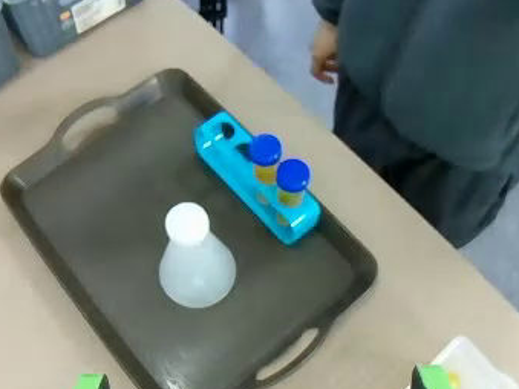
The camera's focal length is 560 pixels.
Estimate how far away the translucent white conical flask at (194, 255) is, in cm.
59.3
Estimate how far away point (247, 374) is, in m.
0.57
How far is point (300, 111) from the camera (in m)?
0.72
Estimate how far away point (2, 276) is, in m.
0.62
